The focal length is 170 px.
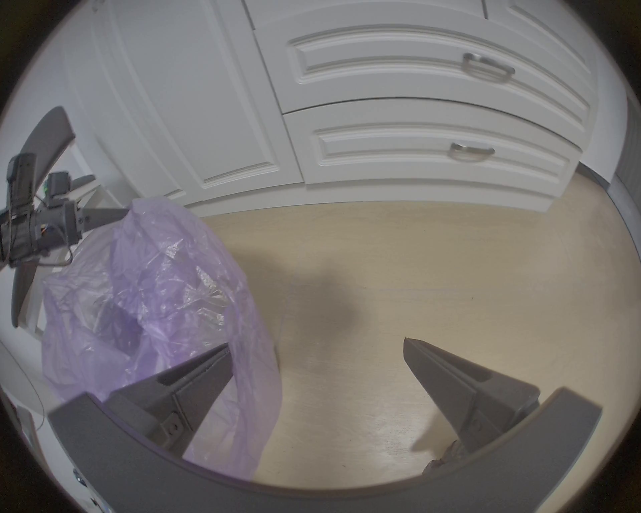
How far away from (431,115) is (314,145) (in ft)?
0.812

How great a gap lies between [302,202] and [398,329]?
420mm

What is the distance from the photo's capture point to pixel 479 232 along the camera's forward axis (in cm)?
33.1

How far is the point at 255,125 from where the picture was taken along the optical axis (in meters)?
0.312

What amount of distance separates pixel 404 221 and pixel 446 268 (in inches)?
5.99

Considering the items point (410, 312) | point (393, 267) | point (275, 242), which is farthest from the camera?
point (275, 242)

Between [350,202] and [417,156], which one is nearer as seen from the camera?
[417,156]

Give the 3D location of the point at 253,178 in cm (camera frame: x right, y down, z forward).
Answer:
(-18.7, -21.9, 43.9)

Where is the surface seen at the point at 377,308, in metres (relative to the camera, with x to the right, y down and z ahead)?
(0.106, 0.094, 0.304)

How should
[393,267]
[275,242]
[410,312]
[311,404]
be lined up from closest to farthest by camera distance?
[311,404] < [410,312] < [393,267] < [275,242]

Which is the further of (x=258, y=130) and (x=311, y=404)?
(x=258, y=130)

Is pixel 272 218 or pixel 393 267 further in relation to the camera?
pixel 272 218

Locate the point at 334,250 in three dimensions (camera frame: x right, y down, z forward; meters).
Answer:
(0.033, -0.014, 0.399)

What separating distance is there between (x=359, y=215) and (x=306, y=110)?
0.276 metres

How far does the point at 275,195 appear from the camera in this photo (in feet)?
1.633

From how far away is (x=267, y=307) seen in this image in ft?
1.172

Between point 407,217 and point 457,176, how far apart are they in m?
0.163

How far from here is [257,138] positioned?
340 millimetres

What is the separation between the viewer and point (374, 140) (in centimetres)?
30.7

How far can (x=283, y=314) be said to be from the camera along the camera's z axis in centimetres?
34.0

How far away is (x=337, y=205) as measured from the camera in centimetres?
48.2

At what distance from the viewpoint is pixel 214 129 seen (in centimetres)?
32.0

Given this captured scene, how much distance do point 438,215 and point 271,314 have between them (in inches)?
18.39
